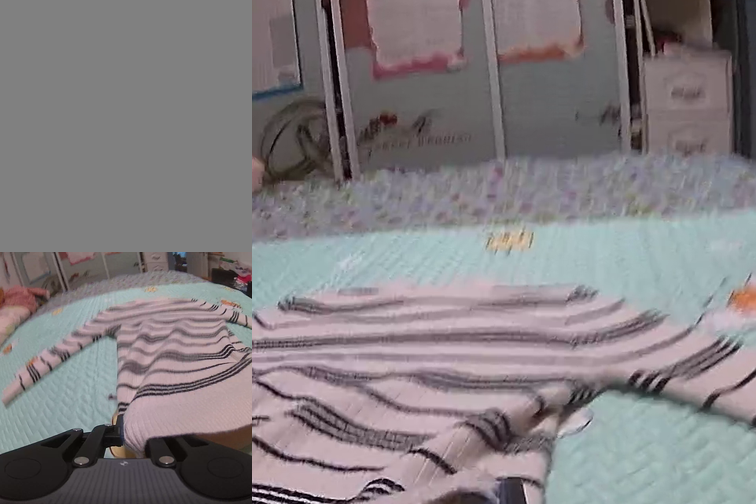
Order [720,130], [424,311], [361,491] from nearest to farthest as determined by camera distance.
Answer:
[361,491] → [424,311] → [720,130]

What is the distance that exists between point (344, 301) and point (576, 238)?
384mm

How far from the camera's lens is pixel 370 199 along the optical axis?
141.0cm

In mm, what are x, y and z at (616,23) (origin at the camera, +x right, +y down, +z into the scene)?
(480, -1008, 2389)

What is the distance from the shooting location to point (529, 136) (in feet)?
8.40

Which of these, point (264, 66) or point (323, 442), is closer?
point (323, 442)

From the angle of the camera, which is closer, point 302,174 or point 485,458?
point 485,458

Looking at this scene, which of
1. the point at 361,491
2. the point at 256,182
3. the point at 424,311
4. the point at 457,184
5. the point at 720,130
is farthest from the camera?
the point at 720,130

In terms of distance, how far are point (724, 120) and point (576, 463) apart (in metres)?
2.34

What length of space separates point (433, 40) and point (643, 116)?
0.97 meters

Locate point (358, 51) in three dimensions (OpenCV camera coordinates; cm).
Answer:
(-65.2, -93.1, 251.4)

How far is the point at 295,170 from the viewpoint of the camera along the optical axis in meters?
2.71

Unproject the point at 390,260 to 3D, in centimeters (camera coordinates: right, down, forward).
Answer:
(-17.3, 1.1, 89.0)

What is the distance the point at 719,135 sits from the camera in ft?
7.90

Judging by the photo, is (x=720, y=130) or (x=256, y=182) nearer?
(x=256, y=182)

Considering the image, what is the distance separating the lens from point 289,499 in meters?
0.32

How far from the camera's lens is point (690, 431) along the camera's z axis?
0.39 m

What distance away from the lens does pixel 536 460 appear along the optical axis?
0.36 m

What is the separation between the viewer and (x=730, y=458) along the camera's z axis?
0.35 metres

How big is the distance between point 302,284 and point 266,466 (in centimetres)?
49.5

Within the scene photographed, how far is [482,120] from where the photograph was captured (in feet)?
8.40

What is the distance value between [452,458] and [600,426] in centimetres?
11.5

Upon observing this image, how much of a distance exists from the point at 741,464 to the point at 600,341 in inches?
7.67
